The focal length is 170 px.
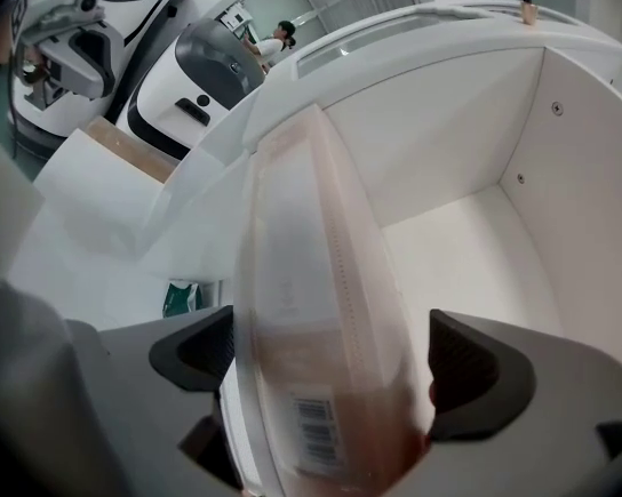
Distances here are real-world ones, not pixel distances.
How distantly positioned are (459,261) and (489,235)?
64mm

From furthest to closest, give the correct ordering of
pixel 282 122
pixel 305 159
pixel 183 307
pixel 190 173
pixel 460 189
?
pixel 183 307 → pixel 190 173 → pixel 460 189 → pixel 282 122 → pixel 305 159

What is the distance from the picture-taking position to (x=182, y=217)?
8.33 inches

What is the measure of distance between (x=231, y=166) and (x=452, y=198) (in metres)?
0.308

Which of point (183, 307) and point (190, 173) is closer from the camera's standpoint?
point (190, 173)

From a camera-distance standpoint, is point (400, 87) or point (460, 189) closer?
point (400, 87)

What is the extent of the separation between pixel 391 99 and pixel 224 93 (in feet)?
2.396

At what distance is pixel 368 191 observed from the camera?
0.194 metres

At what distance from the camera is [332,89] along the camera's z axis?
91mm

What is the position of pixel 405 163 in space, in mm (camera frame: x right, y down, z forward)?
(100, -90, 156)

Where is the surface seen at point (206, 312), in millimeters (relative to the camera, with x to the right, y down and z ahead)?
(-47, 29, 72)

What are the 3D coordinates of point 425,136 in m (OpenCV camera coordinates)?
(0.108, -0.106, 0.123)

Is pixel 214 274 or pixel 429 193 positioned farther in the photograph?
pixel 214 274

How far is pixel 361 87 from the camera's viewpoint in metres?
0.088

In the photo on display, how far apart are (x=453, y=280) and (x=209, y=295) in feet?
1.928

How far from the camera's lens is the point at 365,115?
0.110m

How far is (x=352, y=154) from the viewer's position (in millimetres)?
145

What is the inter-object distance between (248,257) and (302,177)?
0.049 metres

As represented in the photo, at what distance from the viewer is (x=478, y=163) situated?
0.485 feet

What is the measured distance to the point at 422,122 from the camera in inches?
4.35

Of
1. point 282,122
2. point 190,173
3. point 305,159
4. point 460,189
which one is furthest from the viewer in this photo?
point 190,173

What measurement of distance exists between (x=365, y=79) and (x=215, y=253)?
0.345 meters

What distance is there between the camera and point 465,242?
19.8cm
